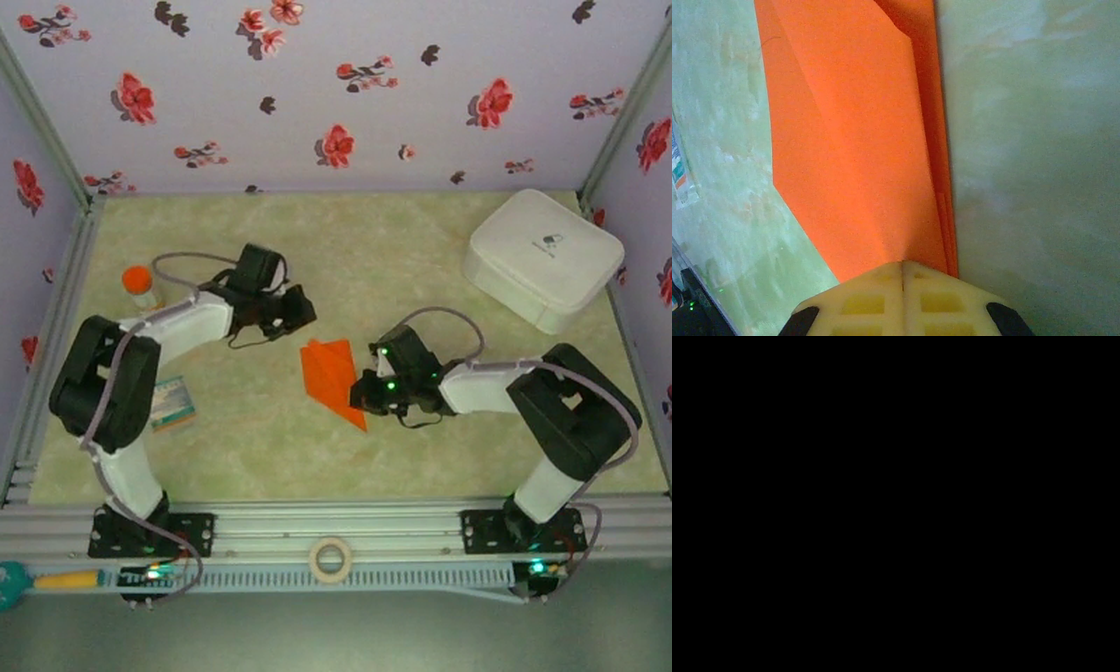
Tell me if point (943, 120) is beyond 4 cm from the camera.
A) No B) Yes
B)
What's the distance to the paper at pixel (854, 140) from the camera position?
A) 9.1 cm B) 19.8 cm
A)
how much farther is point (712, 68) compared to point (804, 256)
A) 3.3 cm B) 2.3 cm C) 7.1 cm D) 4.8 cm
A)
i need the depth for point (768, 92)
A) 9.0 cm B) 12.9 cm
B)
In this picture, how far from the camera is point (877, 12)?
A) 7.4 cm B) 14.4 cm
A)
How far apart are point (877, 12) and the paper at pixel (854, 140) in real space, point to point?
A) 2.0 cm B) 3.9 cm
B)
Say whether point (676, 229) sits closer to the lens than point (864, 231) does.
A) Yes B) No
B)
